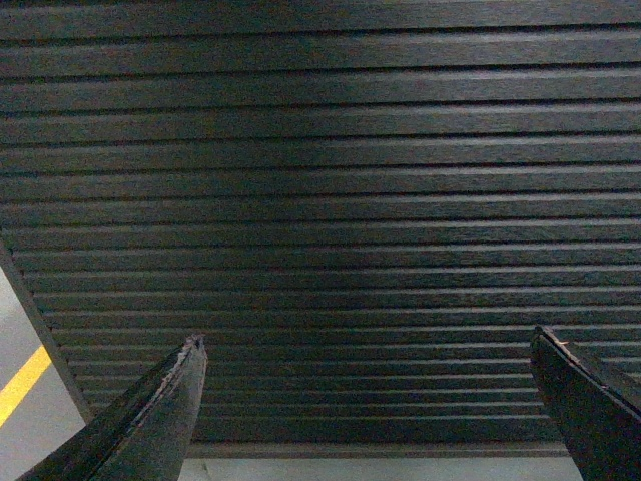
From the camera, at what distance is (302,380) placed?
39.8 centimetres

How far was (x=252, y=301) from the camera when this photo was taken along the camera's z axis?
352 mm

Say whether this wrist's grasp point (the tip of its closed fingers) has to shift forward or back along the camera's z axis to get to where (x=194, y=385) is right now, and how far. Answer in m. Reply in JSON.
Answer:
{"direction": "back", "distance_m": 0.021}

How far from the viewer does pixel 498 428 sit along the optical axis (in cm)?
42.6

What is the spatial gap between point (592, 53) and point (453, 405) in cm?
32.6

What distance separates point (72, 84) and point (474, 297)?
34.2cm

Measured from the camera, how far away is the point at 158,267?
34.0cm

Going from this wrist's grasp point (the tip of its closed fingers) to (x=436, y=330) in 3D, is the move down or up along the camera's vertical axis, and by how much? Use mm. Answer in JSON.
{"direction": "down", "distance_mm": 50}

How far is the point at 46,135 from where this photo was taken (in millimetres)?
286

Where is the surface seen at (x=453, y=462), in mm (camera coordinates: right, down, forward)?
(136, 235, 445)

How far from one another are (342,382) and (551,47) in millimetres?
323

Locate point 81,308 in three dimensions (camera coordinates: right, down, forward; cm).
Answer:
(-22.4, 5.3, 36.3)

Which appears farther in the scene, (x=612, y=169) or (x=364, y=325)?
(x=364, y=325)

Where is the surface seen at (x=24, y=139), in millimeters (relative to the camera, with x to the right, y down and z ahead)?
(-219, -79, 289)

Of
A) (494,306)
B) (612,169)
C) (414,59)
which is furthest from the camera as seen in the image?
(494,306)

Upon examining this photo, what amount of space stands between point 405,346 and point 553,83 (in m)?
0.241

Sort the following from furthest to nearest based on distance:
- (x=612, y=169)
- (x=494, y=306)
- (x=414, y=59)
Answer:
(x=494, y=306), (x=612, y=169), (x=414, y=59)

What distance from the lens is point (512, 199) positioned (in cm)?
30.5

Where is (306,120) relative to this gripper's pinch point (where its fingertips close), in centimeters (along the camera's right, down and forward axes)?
(-2.4, -11.1, 17.5)

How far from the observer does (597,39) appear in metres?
0.252

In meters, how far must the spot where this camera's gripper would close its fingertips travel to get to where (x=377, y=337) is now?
0.278

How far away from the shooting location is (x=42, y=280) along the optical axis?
0.349 meters

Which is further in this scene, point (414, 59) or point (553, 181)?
point (553, 181)

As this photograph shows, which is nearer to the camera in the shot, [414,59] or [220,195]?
[414,59]

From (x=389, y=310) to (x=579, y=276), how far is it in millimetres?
162

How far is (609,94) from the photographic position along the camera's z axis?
0.268m
